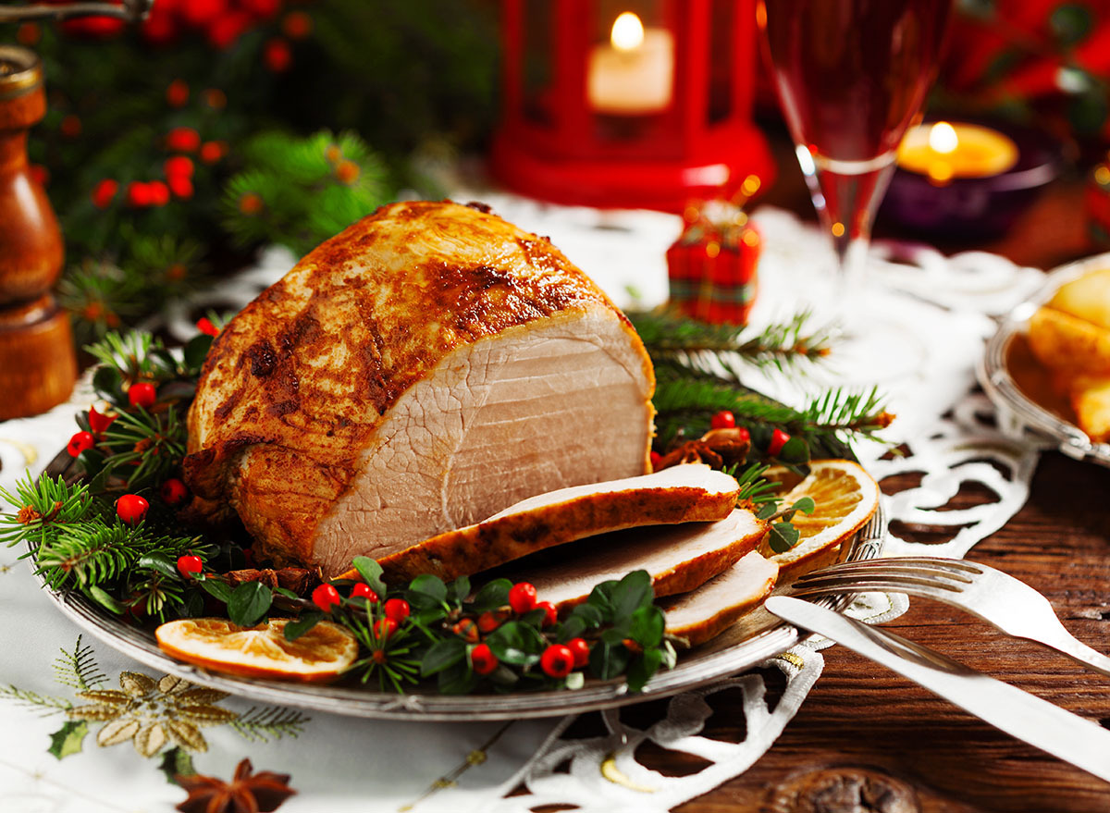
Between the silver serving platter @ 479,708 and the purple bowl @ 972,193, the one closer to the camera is the silver serving platter.
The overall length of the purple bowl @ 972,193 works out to 0.12 metres.
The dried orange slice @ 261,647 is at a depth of 0.60 metres.
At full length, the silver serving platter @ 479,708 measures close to 0.26 metres.
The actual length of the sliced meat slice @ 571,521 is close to 0.15 metres.
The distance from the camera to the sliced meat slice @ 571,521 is 0.64 metres.
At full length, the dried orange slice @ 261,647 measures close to 0.07 metres.
